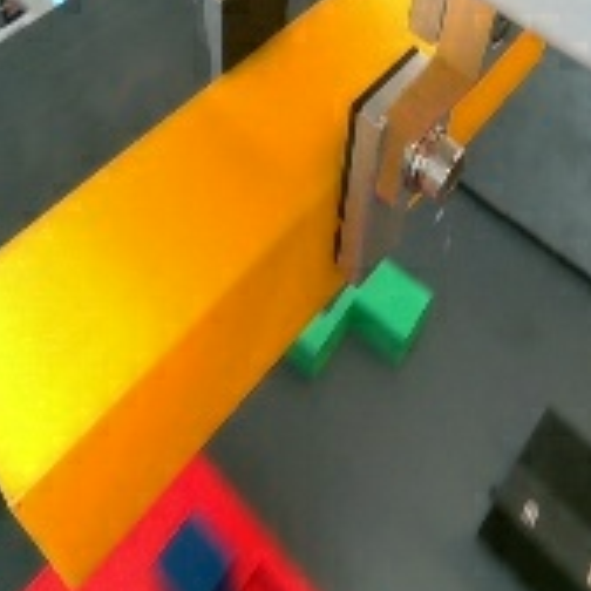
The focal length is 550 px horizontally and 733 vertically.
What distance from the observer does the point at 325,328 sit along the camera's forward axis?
451 mm

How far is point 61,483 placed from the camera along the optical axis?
98 mm

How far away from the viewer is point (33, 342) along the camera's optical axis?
0.341ft

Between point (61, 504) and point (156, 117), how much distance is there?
1.318 feet

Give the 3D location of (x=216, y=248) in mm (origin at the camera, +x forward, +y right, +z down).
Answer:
(121, -17, -8)

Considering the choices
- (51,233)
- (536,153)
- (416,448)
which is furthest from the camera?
(536,153)

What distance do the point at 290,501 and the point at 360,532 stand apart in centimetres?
5.4

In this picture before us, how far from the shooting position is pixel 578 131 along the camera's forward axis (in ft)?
1.720

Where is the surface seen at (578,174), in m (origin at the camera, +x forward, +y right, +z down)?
(0.526, 0.264, -0.085)

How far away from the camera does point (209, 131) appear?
0.137 metres

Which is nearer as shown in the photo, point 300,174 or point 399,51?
point 300,174

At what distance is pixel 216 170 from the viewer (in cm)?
13.1

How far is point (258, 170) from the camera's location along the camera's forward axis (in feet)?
0.435

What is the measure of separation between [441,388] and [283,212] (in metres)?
0.367

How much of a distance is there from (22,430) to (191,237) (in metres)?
0.046

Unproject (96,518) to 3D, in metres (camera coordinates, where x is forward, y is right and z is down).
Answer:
(0.112, -0.041, 0.035)

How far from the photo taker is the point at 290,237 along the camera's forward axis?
12.7 centimetres

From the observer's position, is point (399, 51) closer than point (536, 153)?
Yes

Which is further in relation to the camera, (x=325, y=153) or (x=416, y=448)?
(x=416, y=448)

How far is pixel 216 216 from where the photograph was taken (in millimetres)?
125

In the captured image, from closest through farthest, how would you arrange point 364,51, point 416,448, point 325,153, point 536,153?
point 325,153 → point 364,51 → point 416,448 → point 536,153

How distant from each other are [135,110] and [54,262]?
1.213 feet

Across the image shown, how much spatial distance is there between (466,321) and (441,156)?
400mm
